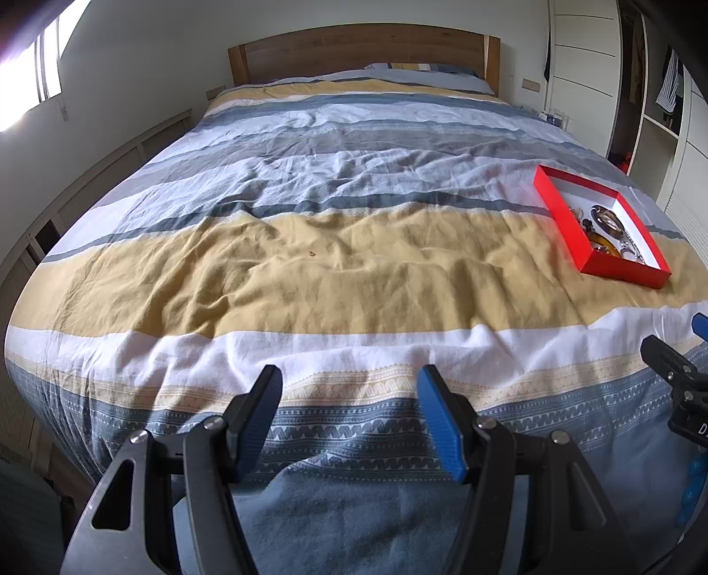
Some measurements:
distance from camera to the bedspread near (310, 274) ... 22.3cm
camera-to-surface at (375, 201) distance ... 31.1cm
the shallow red box near (562, 221) depth ... 26.5cm
